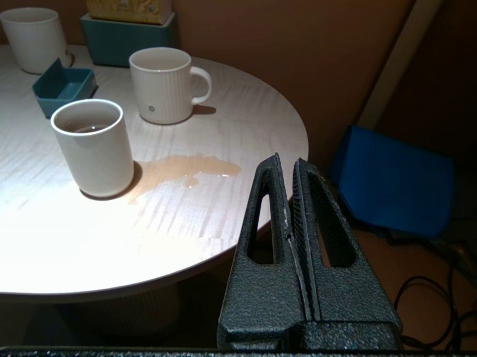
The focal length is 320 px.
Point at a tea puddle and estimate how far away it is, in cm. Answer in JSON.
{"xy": [184, 168], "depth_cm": 45.3}
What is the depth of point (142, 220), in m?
0.38
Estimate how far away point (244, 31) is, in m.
0.73
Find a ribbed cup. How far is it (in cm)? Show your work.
Pixel: (163, 84)
Endpoints: (133, 90), (211, 77)
Size in the image = √((211 - 133)² + (90 - 77)²) = 79 px
Physical size ≈ 12.3 cm
Depth = focal length · physical size / size in the image = 320 · 12.3 / 79 = 49.8 cm
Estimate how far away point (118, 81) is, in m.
0.62
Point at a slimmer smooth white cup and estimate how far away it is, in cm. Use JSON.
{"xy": [93, 148], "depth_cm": 33.8}
